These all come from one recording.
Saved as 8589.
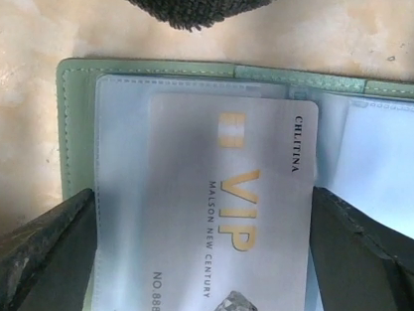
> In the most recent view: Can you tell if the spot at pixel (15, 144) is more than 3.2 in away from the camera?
Yes.
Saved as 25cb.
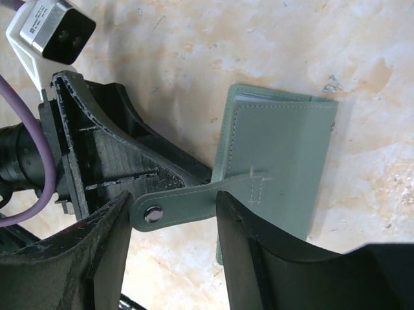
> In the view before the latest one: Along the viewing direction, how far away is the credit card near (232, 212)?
I'd say 5.7 in.
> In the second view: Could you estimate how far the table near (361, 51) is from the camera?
It's about 7.3 in away.
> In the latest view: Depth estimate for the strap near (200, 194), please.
I'd estimate 5.6 in.
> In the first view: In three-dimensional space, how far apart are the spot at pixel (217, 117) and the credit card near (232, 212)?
Roughly 1.3 in.
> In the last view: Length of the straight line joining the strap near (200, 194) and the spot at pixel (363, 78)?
~5.2 in
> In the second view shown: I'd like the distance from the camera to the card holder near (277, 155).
7.2 in.
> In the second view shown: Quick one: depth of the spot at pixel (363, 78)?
Its depth is about 7.4 in.
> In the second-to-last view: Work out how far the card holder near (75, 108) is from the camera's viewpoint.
About 5.9 in from the camera.
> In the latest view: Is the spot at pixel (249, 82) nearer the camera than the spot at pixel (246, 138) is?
No.
